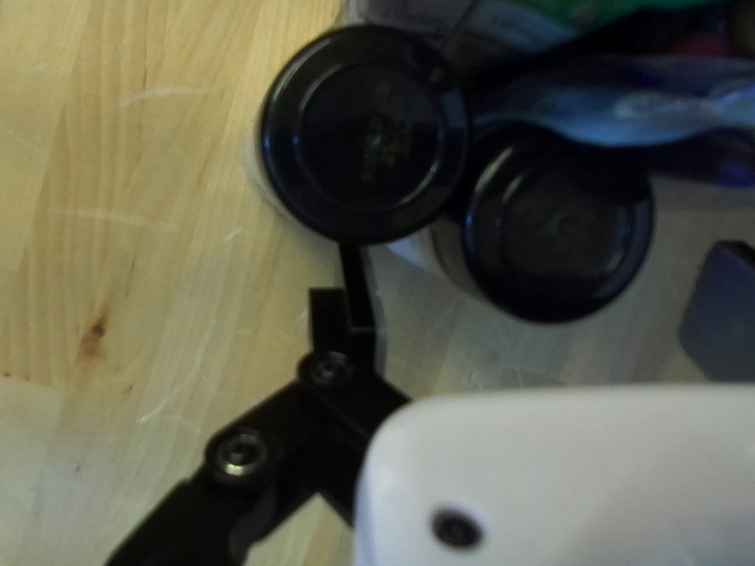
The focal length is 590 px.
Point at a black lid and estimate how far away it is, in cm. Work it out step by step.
Position in the image: (362, 116)
Edge pixels: (363, 26), (363, 243)
Apparent span = 243 - 26 = 217 px
Real span ≈ 4.4 cm
Distance from the camera = focal length × real span / apparent span = 590 × 4.4 / 217 = 12.0 cm
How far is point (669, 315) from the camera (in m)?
0.26
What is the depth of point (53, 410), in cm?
22.9
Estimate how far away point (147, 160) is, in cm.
22.1
